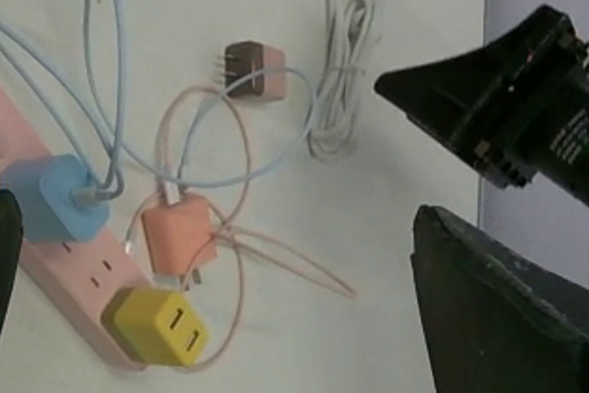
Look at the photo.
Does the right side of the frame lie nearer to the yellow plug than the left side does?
No.
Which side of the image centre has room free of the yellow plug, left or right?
Right.
